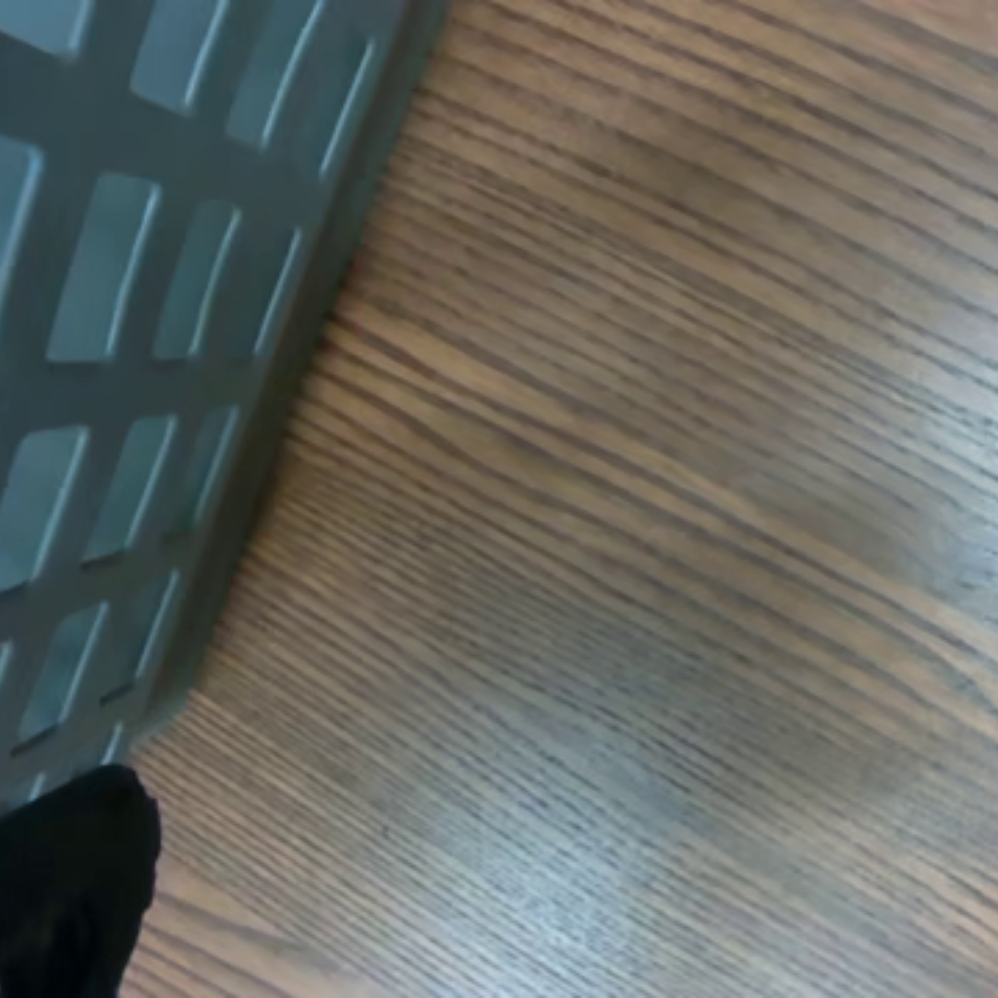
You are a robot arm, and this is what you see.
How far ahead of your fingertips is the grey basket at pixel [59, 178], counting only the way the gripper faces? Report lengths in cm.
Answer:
approximately 6cm
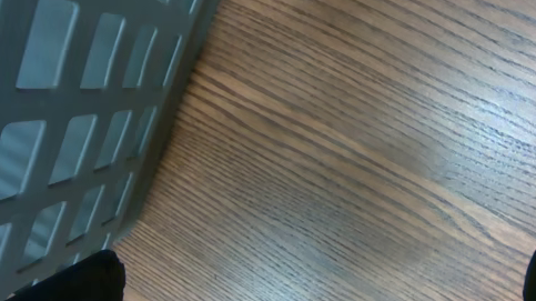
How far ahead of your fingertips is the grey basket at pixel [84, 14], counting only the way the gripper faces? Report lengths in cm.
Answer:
approximately 6cm
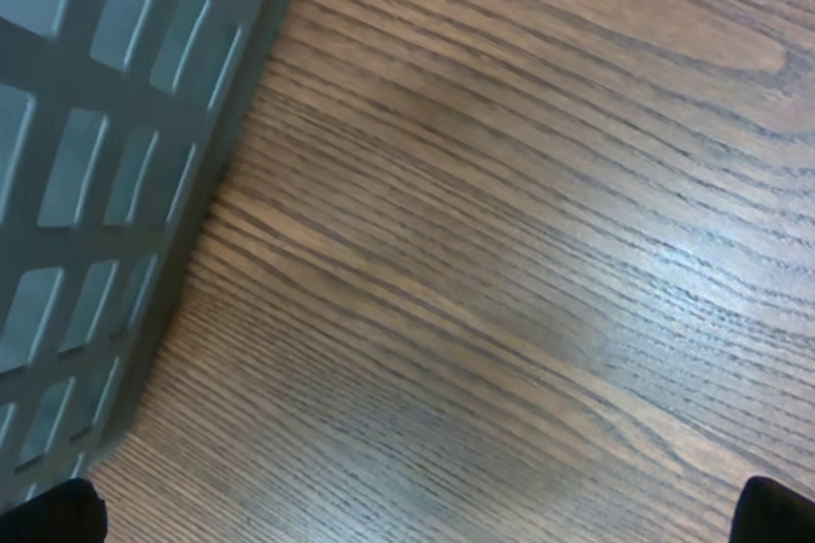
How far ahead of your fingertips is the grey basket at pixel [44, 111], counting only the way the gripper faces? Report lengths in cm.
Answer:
approximately 6cm
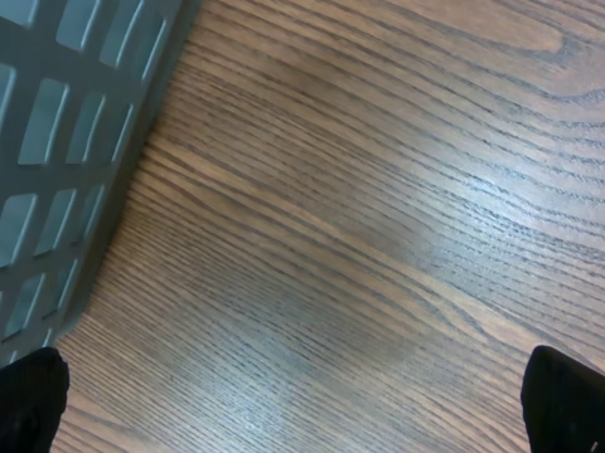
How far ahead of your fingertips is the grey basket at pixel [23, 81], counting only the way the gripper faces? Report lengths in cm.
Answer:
approximately 6cm
